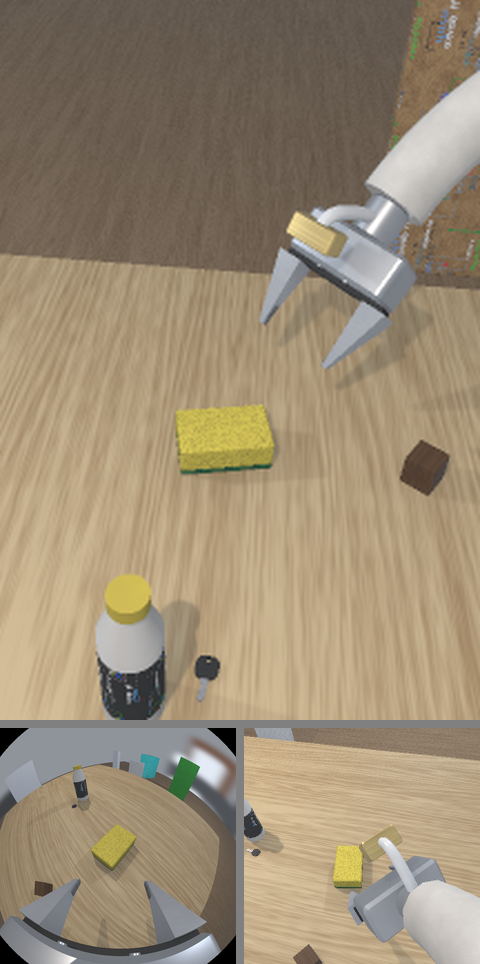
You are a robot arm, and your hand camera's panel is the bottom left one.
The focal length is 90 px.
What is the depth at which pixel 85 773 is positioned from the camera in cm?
51.9

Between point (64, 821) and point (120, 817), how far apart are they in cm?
19.1

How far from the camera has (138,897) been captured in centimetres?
17.5

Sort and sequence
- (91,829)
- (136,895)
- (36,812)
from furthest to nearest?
1. (36,812)
2. (91,829)
3. (136,895)

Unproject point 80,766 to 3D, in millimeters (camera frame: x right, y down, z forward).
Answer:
(-128, -266, 208)

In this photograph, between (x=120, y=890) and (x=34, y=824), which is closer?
(x=120, y=890)

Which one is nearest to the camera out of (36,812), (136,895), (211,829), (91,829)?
(136,895)

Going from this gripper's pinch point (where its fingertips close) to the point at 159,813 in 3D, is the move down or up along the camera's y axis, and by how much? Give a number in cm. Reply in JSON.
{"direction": "up", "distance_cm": 16.9}

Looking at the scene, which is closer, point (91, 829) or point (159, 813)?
point (91, 829)

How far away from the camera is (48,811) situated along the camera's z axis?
0.973 ft

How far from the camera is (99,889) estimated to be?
0.593 ft

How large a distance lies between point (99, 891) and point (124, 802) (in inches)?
12.39

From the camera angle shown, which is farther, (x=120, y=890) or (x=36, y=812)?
(x=36, y=812)

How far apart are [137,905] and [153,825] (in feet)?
0.775

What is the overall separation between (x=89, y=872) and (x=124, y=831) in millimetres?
125

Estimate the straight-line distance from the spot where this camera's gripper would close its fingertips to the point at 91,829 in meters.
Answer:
0.191

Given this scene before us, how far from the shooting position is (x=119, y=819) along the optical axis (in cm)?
27.9

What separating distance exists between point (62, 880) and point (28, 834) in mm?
257

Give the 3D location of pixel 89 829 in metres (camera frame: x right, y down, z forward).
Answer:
(-0.081, -0.048, 0.255)

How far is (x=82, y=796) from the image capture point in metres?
0.305

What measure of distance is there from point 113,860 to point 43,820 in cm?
32.8

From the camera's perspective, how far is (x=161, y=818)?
299 mm

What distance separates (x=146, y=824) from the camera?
277mm

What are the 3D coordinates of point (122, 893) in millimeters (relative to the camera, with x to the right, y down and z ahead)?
(9, 101, 180)

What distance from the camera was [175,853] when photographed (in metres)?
0.233

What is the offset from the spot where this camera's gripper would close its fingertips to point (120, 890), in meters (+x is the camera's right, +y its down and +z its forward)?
(0.015, 0.053, 0.079)

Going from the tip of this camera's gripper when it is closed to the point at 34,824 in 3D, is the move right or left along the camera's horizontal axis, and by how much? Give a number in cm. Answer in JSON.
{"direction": "left", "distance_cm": 33.4}
